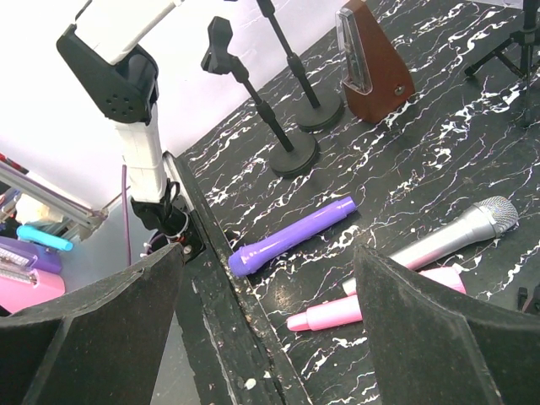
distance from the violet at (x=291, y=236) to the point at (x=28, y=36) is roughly 68.6 centimeters
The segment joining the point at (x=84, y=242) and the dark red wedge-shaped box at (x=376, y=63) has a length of 86.6 centimeters.
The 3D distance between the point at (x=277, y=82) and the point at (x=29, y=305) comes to 83.6 centimeters.
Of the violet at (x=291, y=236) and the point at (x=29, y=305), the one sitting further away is the point at (x=29, y=305).
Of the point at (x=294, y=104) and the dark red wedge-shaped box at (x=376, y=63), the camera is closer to the dark red wedge-shaped box at (x=376, y=63).
